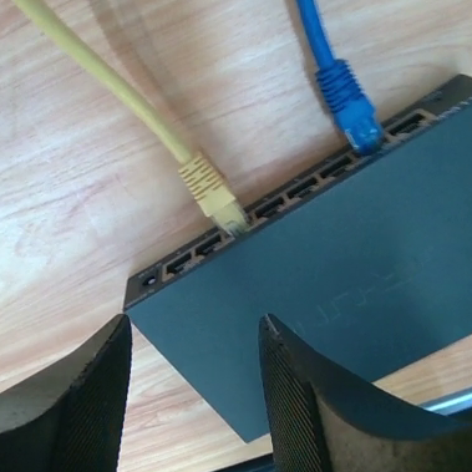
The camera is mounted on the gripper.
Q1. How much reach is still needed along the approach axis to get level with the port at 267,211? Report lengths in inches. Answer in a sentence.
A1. Counting only the direction the gripper points, the port at 267,211 is ahead of the jaw tips by 2.4 in.

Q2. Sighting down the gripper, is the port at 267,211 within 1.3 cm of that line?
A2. nope

